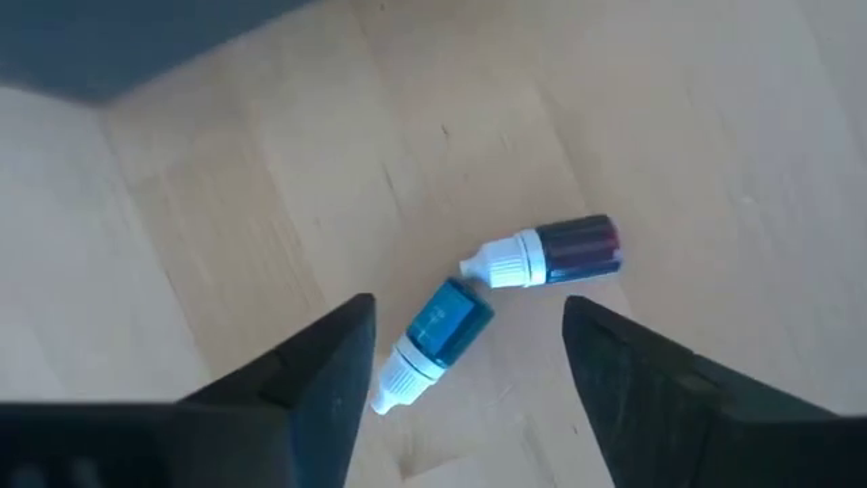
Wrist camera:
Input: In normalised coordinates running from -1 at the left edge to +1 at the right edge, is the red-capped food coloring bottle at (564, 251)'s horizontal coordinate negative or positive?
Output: positive
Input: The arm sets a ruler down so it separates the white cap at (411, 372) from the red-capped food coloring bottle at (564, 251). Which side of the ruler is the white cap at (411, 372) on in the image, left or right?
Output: left
